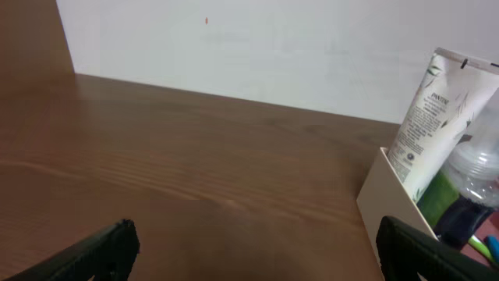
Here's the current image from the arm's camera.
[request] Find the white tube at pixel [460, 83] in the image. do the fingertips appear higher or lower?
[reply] lower
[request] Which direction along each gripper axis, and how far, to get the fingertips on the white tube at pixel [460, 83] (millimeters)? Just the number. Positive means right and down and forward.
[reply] (187, -20, 154)
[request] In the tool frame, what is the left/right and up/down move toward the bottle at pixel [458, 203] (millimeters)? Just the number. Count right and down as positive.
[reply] (206, 93)
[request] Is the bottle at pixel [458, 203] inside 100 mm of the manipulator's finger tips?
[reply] no
